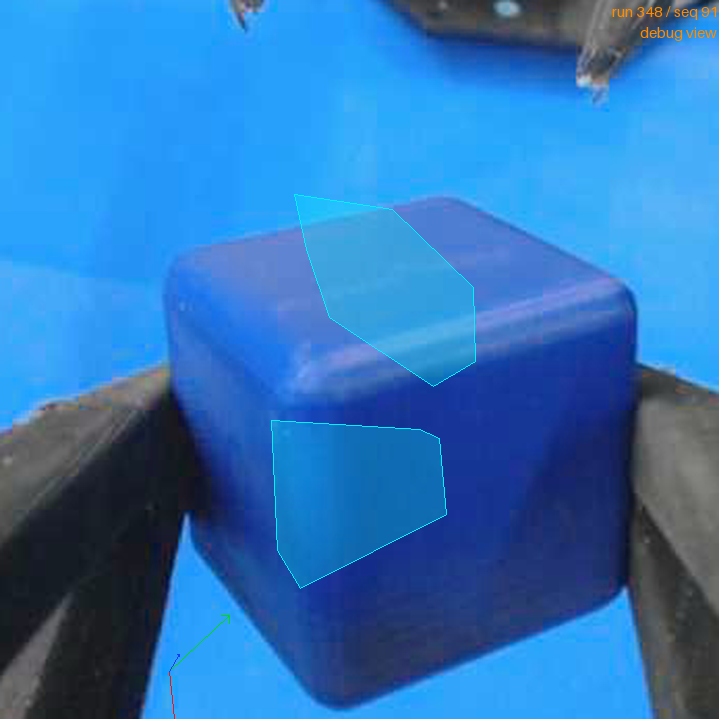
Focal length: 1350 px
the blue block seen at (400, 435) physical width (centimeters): 5
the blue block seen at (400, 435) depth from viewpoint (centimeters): 12
